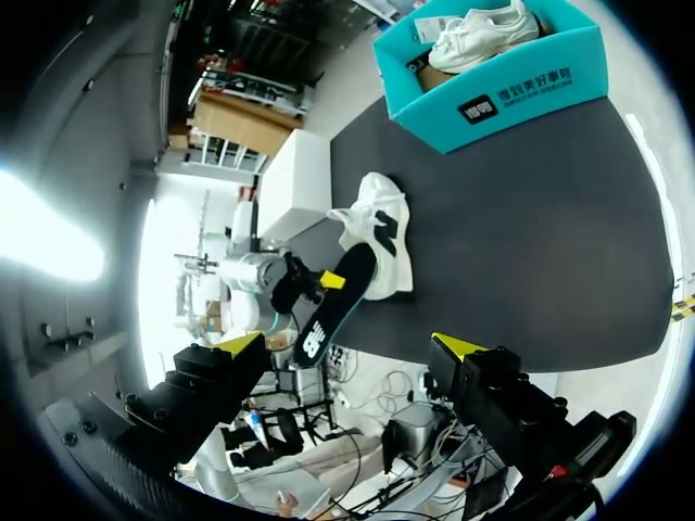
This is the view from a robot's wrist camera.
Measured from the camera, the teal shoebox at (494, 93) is 22 centimeters away.
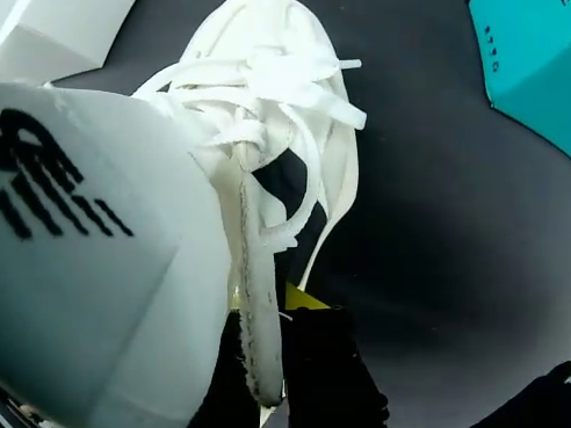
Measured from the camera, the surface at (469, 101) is 14 centimeters away.
